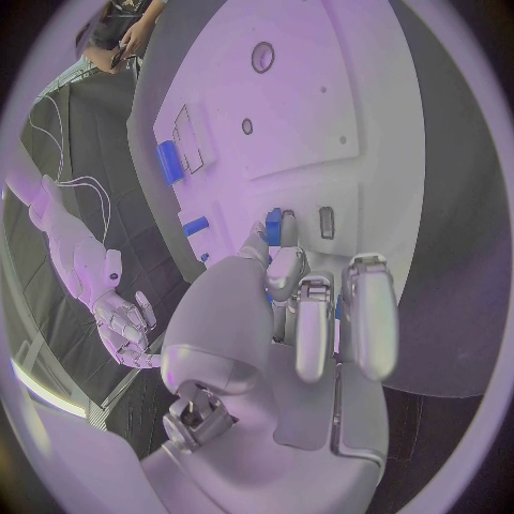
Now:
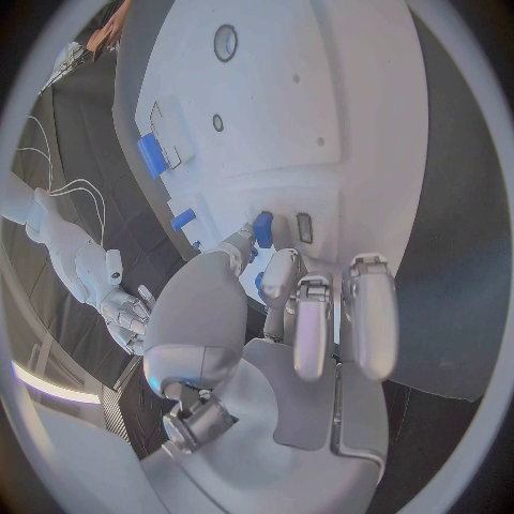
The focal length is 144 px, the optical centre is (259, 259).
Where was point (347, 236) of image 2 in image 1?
[365, 228]
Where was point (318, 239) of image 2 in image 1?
[338, 234]
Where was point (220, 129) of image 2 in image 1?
[248, 132]
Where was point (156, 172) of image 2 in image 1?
[172, 179]
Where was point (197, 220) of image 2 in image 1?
[210, 228]
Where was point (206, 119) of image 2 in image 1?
[234, 124]
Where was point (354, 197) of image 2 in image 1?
[371, 189]
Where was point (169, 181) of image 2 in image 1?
[182, 192]
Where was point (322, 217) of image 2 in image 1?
[343, 210]
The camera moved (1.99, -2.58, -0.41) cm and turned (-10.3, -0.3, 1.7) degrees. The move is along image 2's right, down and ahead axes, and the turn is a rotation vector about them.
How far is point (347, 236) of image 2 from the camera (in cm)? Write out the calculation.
Match in image 1: (365, 228)
Lens distortion: too large to triangulate
Estimated depth ≈ 9.7 cm
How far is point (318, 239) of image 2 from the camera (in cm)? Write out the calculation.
Match in image 1: (338, 234)
Lens distortion: too large to triangulate
Estimated depth ≈ 10.8 cm
